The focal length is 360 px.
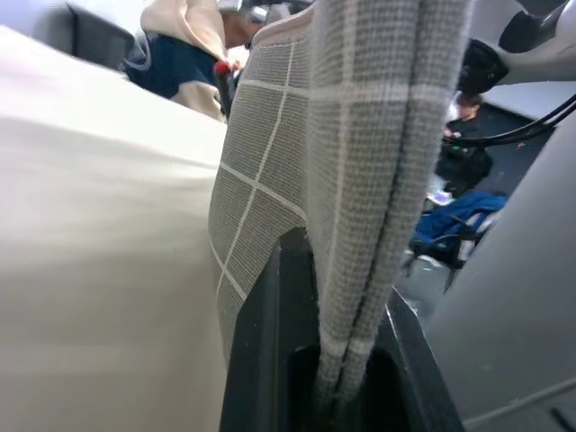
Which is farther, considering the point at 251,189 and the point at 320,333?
the point at 251,189

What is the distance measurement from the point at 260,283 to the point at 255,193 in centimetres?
6.1

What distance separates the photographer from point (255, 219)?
4.82 inches

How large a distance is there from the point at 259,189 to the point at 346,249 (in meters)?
0.072

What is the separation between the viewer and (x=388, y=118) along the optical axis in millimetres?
57

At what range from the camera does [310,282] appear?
0.068m

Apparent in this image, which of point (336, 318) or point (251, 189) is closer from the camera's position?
point (336, 318)

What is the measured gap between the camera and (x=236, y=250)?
129mm

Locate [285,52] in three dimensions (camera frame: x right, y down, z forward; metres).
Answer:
(0.000, -0.062, 0.132)

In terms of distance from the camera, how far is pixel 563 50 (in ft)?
0.868

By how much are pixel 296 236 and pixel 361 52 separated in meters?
0.041

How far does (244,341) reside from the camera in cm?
6.0

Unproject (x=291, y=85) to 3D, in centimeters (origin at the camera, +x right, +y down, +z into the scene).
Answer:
(0.2, -4.6, 12.4)

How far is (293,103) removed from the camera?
0.393 ft

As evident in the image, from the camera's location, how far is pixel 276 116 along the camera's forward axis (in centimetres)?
12.7

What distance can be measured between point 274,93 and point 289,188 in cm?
4.2

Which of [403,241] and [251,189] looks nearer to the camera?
[403,241]

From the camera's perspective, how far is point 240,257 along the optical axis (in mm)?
125

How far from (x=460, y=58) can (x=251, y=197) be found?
0.084 m

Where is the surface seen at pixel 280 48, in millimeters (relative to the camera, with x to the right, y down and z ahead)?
(-2, -65, 136)

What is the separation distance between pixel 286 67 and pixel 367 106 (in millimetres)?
81
